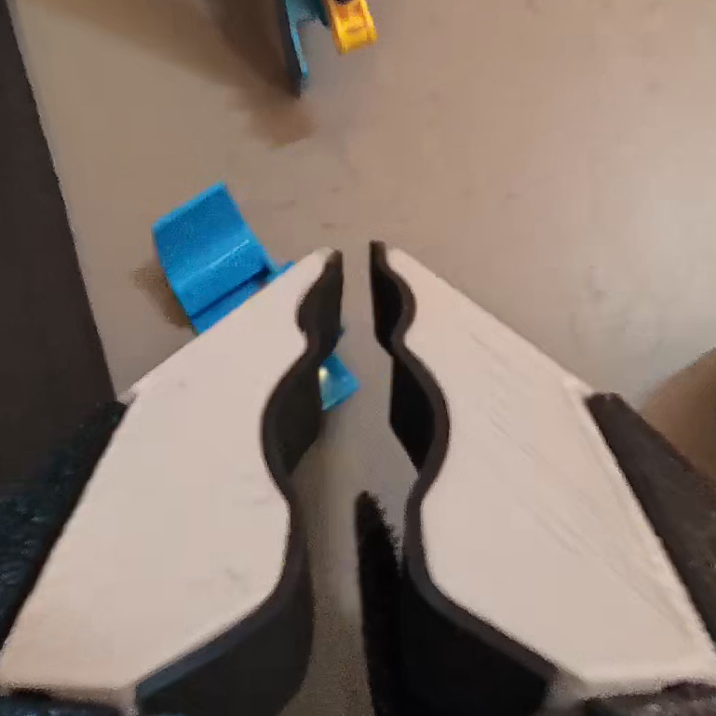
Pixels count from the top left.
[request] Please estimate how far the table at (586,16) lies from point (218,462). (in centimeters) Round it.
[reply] Around 17 centimeters.
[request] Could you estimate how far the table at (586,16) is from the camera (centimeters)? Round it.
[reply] Its depth is about 19 centimeters.
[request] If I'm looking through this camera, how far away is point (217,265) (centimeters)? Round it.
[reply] I'd estimate 17 centimeters.
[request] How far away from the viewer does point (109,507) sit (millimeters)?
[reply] It's 81 millimeters away.
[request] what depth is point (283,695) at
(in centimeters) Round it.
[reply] The camera is 8 centimeters from point (283,695).
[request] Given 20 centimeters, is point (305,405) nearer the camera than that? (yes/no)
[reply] Yes.
